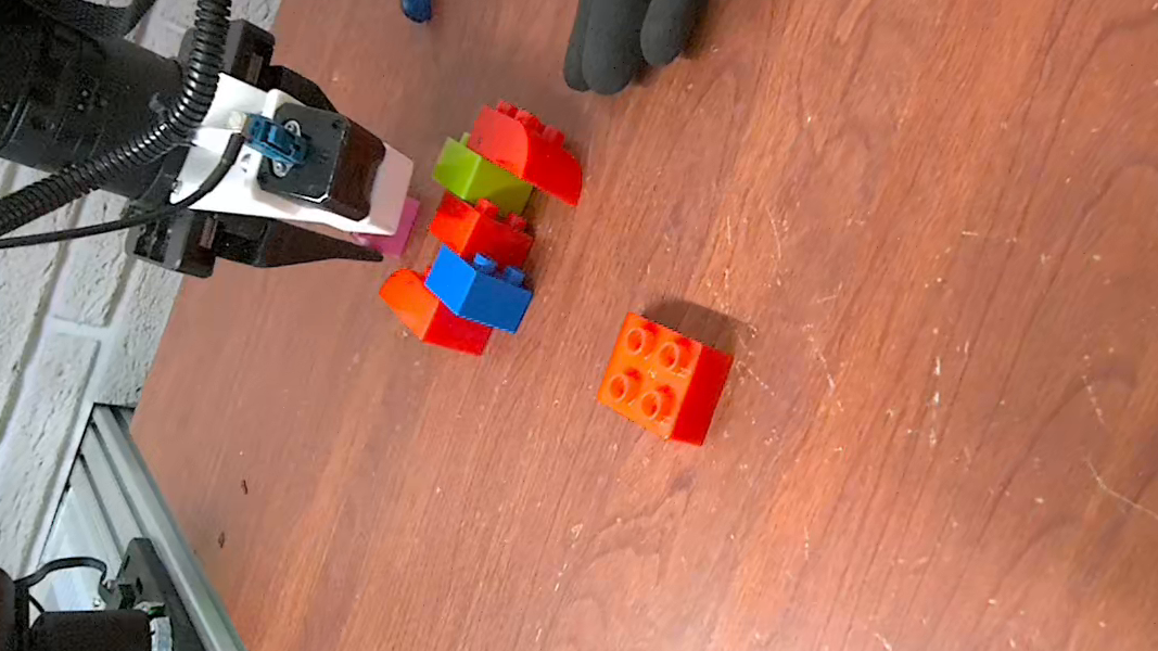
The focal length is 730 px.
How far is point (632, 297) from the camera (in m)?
0.280
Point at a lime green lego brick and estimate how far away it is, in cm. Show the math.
Pixel: (468, 170)
Opposite edges: (443, 151), (521, 211)
Apparent span = √((521 - 443)² + (211 - 151)²) = 98 px
Real span ≈ 4.2 cm
Depth = focal length × real span / apparent span = 730 × 4.2 / 98 = 31.3 cm
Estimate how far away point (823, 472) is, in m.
0.219
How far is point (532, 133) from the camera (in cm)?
30.1
